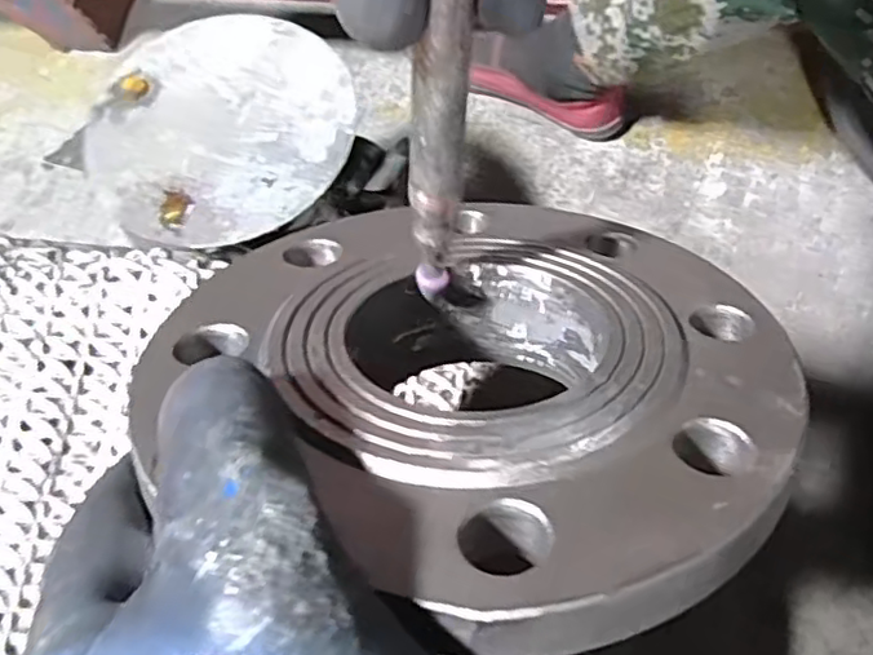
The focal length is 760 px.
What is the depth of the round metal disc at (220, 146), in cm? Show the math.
Edge pixels: (83, 134), (355, 134)
True span: about 17.3 cm
Span in pixels = 355 - 83 = 272 px
Distance = focal length * true span / span in pixels = 760 * 17.3 / 272 = 48.3 cm
